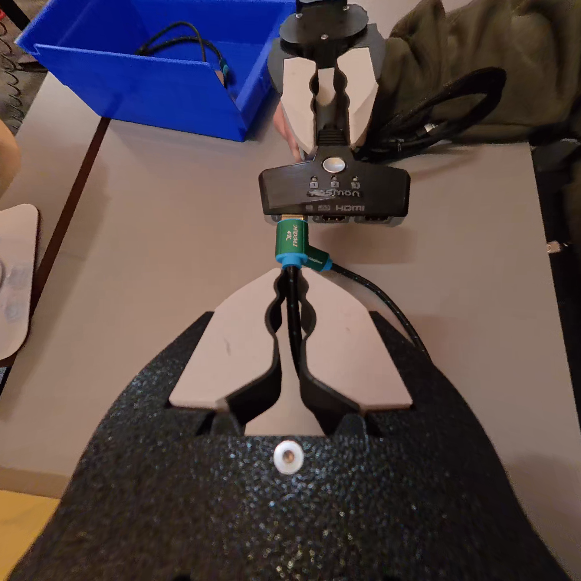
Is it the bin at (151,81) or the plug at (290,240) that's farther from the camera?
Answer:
The bin
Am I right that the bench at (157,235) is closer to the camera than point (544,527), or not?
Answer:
No
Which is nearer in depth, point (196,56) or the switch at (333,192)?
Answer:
The switch at (333,192)
